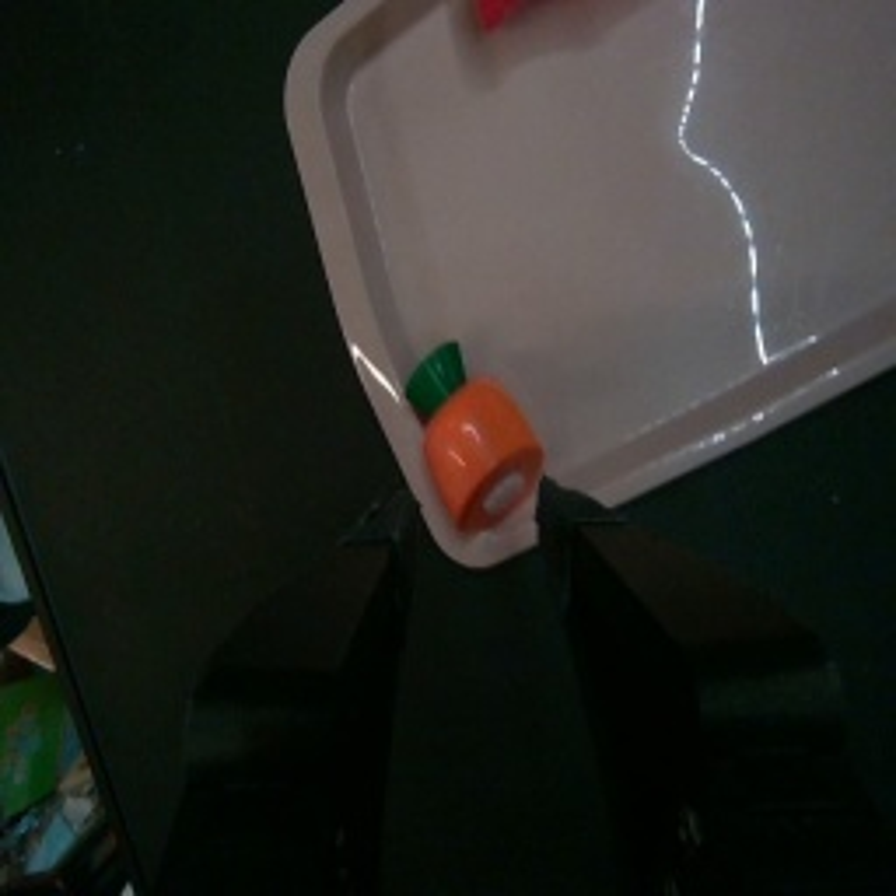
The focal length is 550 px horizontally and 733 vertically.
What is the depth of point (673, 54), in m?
0.186
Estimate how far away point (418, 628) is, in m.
0.223
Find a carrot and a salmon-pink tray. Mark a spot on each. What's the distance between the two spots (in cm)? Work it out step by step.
Carrot: at (488, 456), depth ≈ 17.8 cm
Salmon-pink tray: at (593, 246), depth ≈ 19.6 cm
Gap across the image ≈ 6.8 cm
Depth gap = 19.6 − 17.8 = 1.8 cm
Total distance = √(gap across the image² + depth gap²) = √(6.8² + 1.8²) = 7.0 cm
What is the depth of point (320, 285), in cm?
21.1
